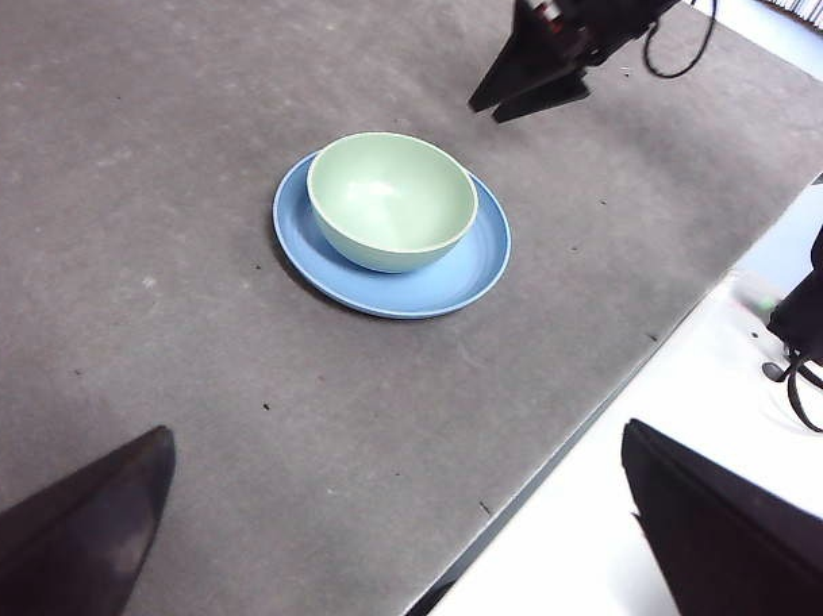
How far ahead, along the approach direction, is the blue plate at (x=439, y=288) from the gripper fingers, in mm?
359

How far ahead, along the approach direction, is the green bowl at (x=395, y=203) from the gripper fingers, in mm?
438

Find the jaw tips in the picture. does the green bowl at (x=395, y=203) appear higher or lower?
higher

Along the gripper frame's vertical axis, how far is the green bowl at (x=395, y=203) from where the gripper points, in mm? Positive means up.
-46

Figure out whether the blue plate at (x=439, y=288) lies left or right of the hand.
right

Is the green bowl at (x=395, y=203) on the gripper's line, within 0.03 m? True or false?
false

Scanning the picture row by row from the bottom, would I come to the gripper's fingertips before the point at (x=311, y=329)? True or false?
true

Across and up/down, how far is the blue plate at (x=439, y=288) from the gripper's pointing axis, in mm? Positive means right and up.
(30, -99)

